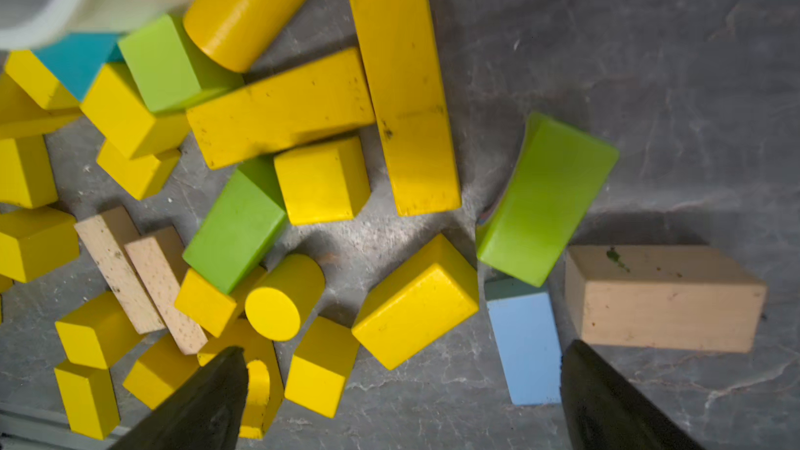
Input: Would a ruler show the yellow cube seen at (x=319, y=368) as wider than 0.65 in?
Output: yes
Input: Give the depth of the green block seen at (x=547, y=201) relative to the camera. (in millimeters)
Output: 124 mm
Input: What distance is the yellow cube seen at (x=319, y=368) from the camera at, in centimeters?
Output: 17.0 cm
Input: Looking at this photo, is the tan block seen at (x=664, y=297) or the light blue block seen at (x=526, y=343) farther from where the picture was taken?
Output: the light blue block
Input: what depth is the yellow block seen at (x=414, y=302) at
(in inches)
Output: 5.9 in
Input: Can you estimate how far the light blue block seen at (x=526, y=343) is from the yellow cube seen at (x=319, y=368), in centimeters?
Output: 10.5 cm
